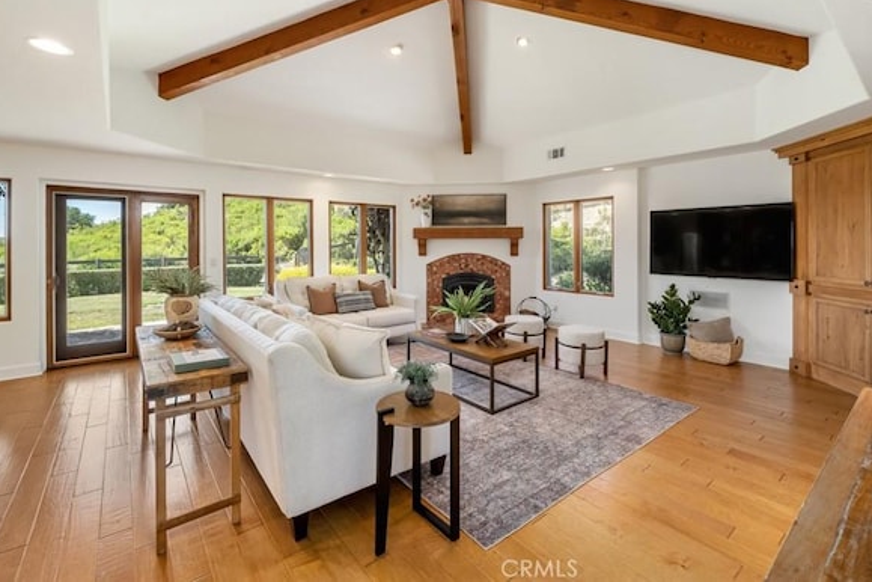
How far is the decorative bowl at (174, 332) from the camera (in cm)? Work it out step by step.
Endpoints: (153, 331), (201, 329)
Physical span ≈ 32.2 cm
Span in the image = sqrt((201 - 153)^2 + (331 - 329)^2) = 48 px
Focal length ≈ 410 px
Depth = focal length * physical span / span in the image = 410 * 32.2 / 48 = 275.0 cm
